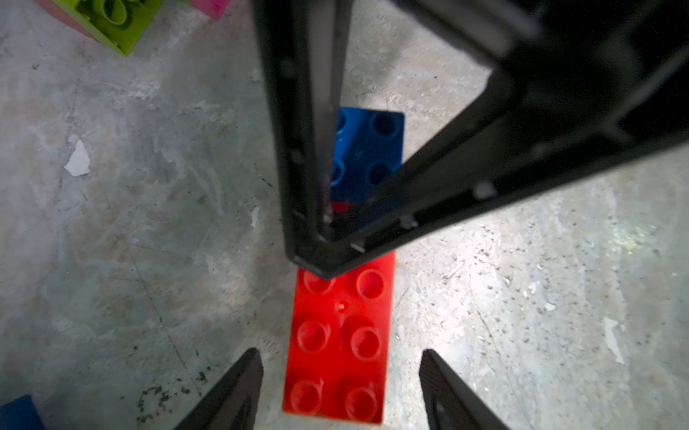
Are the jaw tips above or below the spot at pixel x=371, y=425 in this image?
above

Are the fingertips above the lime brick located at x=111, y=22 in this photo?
nope

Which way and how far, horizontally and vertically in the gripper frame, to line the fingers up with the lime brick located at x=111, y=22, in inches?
left by 5 in, up by 5 in

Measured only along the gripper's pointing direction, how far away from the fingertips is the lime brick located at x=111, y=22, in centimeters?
11 cm

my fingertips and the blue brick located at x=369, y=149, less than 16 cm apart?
yep

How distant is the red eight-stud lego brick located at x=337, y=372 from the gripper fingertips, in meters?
0.02 m

